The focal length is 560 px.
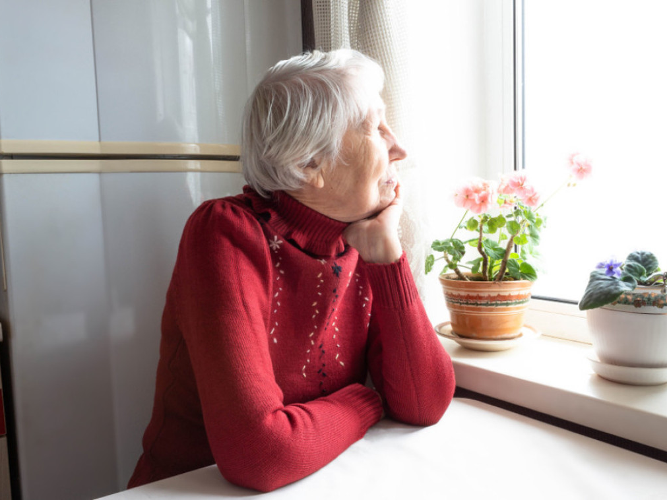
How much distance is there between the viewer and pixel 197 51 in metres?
1.31

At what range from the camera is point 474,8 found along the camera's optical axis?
1595mm

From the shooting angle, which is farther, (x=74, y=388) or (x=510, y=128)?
(x=510, y=128)

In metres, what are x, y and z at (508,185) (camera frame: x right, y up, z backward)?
(0.40, 0.15, -1.26)

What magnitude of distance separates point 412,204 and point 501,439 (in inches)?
21.9

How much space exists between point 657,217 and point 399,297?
27.1 inches

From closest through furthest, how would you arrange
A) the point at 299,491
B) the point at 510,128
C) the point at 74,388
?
the point at 299,491 < the point at 74,388 < the point at 510,128

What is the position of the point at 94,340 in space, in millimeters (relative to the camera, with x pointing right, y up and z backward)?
(-538, -204, -1259)

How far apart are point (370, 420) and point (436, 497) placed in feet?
0.81

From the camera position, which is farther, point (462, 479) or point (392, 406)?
point (392, 406)

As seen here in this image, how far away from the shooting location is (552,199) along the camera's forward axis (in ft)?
5.01

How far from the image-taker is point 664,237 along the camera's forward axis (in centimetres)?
130

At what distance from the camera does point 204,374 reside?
90 centimetres

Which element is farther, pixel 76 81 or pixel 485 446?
pixel 76 81

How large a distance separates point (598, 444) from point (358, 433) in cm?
41

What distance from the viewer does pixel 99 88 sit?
1225 mm

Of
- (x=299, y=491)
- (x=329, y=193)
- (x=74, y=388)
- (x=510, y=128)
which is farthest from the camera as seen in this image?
(x=510, y=128)

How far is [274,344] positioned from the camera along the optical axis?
3.42ft

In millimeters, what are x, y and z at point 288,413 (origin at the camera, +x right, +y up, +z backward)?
(-73, -267, -915)

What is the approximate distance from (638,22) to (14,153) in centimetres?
141

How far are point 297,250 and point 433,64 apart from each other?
708 mm

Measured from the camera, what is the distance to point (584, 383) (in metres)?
1.09

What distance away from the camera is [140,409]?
1327 millimetres
